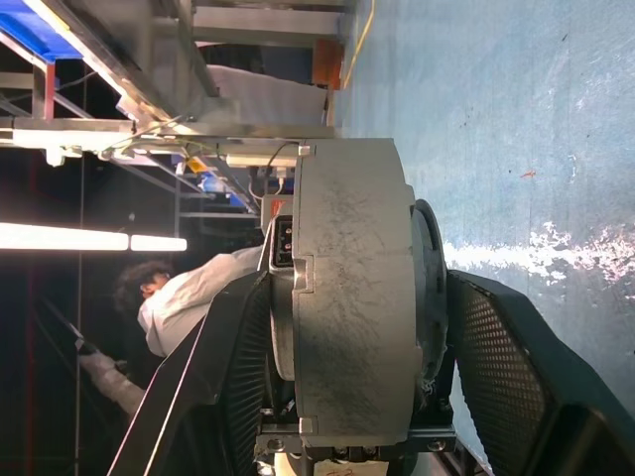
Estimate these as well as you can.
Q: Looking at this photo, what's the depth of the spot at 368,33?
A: 63.8 cm
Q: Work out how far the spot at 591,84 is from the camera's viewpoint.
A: 15.6 cm
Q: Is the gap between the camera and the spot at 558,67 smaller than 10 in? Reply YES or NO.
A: YES
